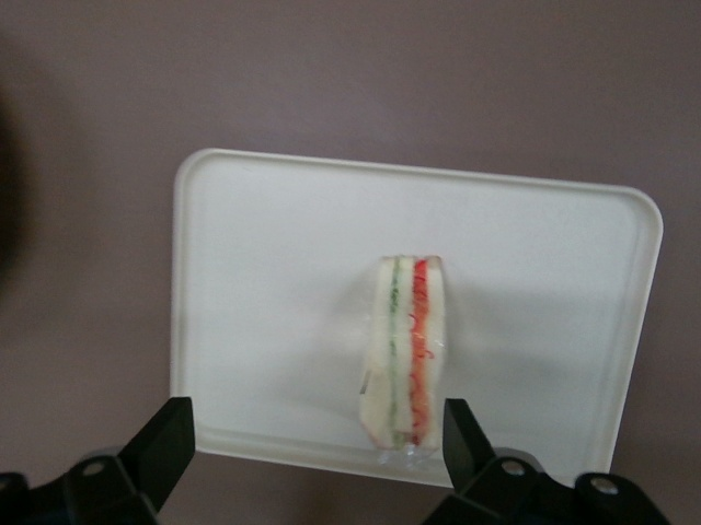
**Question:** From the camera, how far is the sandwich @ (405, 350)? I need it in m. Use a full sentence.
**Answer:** The distance between the lens and the sandwich @ (405, 350) is 0.295 m.

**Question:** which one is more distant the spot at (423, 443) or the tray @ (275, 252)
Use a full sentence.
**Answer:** Of the spot at (423, 443) and the tray @ (275, 252), the more distant from the viewpoint is the tray @ (275, 252).

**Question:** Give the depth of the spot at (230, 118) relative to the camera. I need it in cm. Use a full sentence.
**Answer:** The camera is separated from the spot at (230, 118) by 34.1 cm.

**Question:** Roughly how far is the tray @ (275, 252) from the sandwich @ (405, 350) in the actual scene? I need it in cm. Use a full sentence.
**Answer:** The Euclidean distance from the tray @ (275, 252) to the sandwich @ (405, 350) measures 13.7 cm.

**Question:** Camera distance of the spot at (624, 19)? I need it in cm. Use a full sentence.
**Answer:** Relative to the camera, the spot at (624, 19) sits at a depth of 30.5 cm.

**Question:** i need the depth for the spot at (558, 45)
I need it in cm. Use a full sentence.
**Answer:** The spot at (558, 45) lies at roughly 31.1 cm from the camera.

